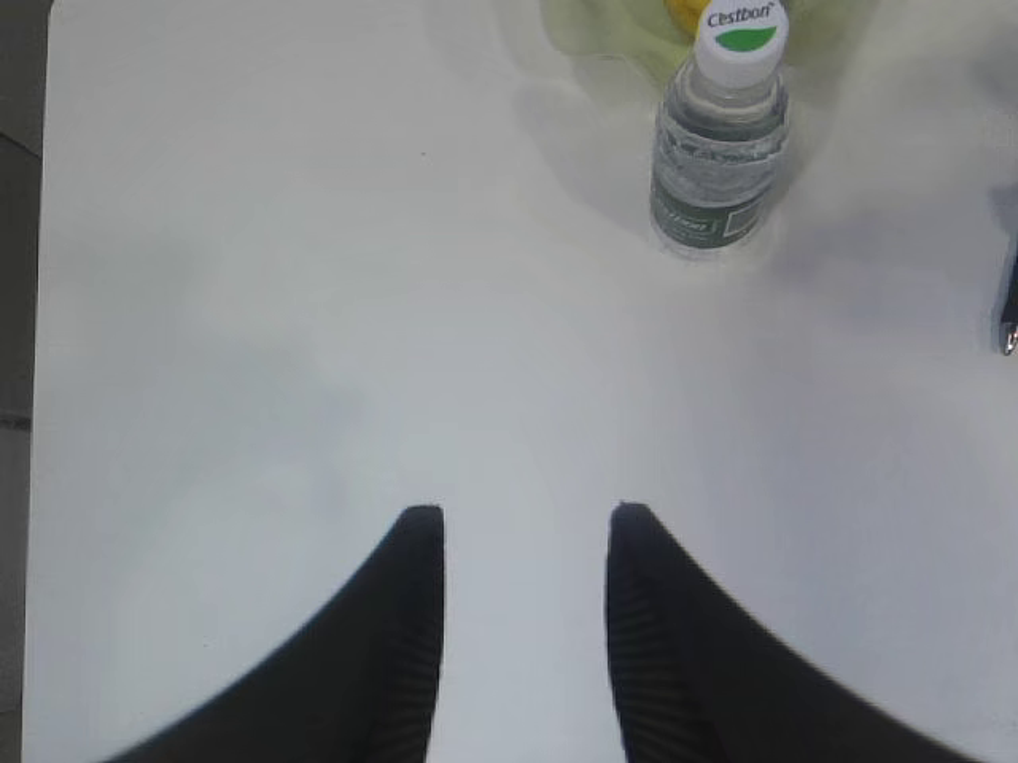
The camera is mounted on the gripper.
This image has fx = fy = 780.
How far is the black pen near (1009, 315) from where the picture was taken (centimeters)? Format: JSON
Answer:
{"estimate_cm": 40.4}
